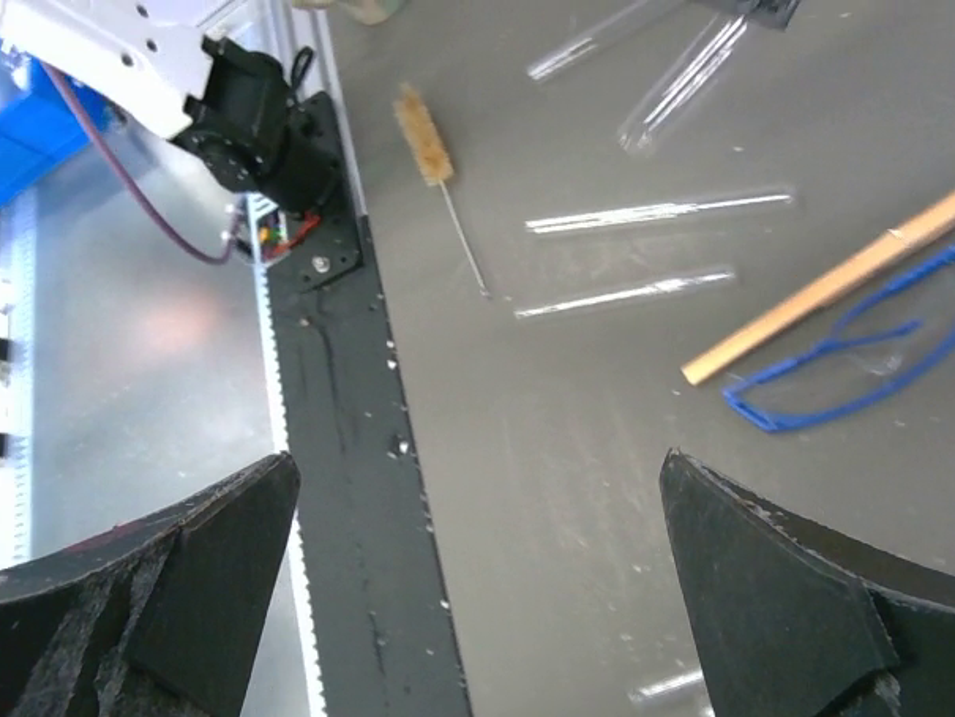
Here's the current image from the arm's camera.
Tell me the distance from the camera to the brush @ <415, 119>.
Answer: 20.2 inches.
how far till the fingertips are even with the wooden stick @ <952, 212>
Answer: 8.0 inches.
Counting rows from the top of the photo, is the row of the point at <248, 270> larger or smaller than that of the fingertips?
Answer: Smaller.
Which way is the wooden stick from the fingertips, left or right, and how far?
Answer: Right by 10.0 inches.
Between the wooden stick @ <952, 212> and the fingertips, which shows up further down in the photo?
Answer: The fingertips.
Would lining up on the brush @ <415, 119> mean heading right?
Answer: No.
